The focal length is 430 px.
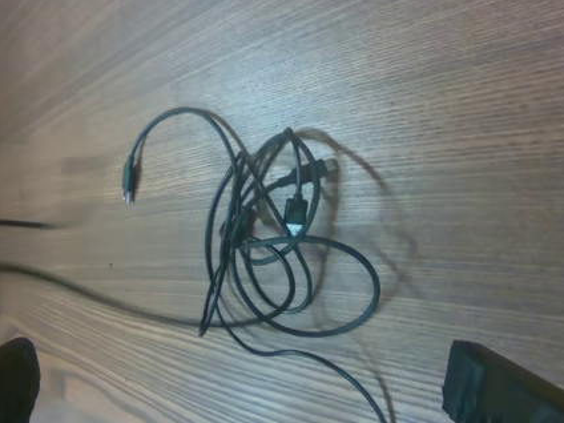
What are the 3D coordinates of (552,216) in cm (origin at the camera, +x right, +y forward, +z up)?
(13.5, 22.6, -0.2)

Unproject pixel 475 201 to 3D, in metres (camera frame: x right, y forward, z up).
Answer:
(0.106, 0.247, 0.006)

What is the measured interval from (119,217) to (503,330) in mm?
369

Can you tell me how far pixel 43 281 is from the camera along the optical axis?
58.7 centimetres

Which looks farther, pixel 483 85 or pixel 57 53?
pixel 57 53

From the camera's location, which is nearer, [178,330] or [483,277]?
[483,277]

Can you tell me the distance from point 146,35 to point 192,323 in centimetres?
27.8

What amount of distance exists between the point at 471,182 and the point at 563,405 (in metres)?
0.194

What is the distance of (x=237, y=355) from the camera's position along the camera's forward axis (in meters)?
0.368

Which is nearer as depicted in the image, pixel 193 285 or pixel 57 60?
pixel 193 285

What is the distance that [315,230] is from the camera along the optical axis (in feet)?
1.014

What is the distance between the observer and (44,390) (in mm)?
622

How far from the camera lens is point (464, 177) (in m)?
0.249

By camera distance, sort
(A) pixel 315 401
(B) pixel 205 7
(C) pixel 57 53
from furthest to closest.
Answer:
(C) pixel 57 53, (B) pixel 205 7, (A) pixel 315 401

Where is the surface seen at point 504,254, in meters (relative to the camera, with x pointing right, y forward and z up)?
(0.119, 0.240, -0.023)

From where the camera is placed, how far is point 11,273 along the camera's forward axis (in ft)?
2.151

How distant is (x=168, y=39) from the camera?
0.385m

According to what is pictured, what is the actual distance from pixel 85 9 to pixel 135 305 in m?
0.334

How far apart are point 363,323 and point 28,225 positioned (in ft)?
1.729

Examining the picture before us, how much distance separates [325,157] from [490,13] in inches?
4.89

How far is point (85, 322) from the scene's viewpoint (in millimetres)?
523

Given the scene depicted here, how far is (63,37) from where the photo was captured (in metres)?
0.496

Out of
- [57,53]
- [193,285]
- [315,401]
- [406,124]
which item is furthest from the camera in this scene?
[57,53]
